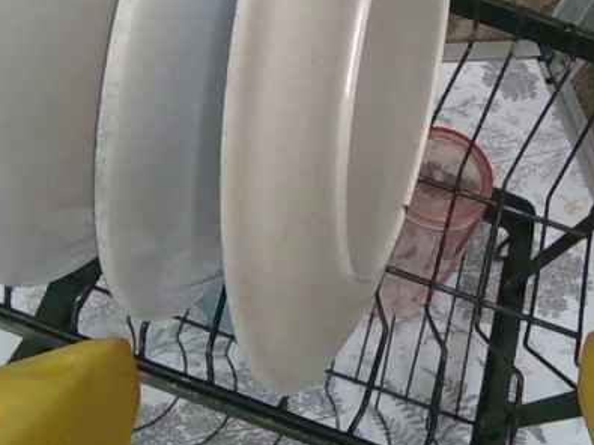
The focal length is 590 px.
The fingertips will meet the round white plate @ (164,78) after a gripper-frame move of 33 millimetres left, 39 millimetres up and 25 millimetres forward.
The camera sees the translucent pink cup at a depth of 331 millimetres.
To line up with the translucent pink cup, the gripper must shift right.
